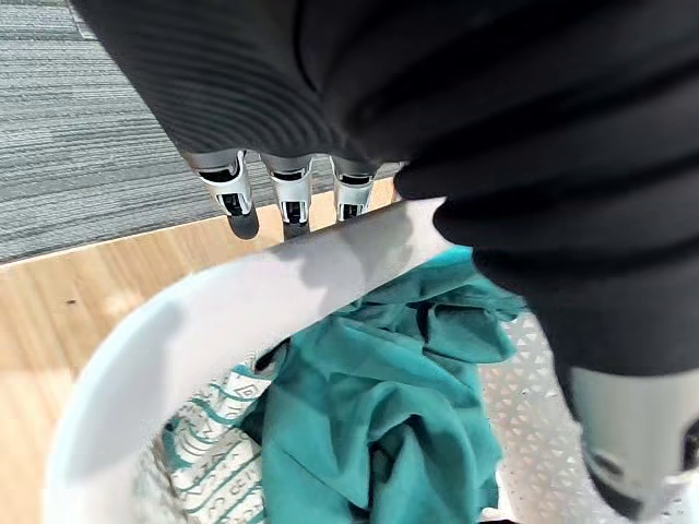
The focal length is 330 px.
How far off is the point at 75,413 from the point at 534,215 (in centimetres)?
9.3

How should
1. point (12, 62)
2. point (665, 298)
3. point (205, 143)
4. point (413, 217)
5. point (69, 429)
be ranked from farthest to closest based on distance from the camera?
point (12, 62) > point (413, 217) > point (205, 143) > point (69, 429) > point (665, 298)

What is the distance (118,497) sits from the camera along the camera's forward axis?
0.245 feet

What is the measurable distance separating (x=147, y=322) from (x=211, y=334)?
0.013 m

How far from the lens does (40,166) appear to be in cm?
62.7

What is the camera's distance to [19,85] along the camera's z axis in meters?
0.608

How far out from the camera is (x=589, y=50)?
0.039 metres

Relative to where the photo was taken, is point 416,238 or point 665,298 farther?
point 416,238

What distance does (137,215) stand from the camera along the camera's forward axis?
702 mm

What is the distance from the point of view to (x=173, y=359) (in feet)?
0.238

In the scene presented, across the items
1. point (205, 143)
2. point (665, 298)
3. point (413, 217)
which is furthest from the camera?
point (413, 217)

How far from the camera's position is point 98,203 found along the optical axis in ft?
2.202

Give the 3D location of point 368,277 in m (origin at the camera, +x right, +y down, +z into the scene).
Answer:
(0.004, 0.001, 0.105)

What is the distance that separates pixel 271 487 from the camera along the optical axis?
0.523 ft

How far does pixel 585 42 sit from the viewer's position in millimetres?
39

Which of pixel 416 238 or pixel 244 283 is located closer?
pixel 244 283

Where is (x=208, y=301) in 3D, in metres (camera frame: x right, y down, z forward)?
(-0.034, 0.006, 0.075)

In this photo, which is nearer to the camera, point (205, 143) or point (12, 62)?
point (205, 143)

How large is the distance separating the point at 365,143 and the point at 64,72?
0.893m

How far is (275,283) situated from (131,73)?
0.170 ft

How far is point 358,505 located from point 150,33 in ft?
0.640

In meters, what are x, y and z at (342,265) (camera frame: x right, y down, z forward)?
(-0.004, -0.002, 0.097)
